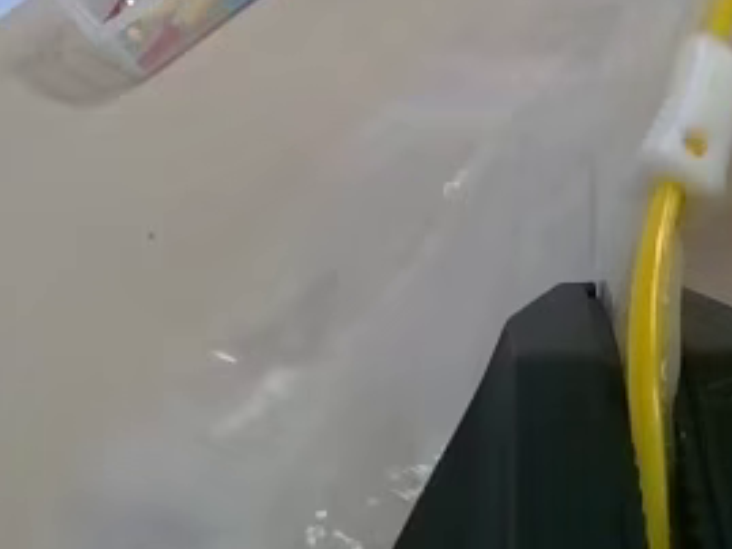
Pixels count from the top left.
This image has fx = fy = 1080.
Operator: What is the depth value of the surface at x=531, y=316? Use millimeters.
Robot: 80 mm
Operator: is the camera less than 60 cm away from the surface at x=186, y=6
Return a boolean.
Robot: true
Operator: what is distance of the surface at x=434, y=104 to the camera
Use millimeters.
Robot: 245 mm
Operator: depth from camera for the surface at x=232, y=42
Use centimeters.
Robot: 35.2 cm
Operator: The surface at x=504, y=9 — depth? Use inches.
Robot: 10.5 in
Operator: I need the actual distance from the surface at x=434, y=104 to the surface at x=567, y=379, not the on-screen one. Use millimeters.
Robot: 179 mm
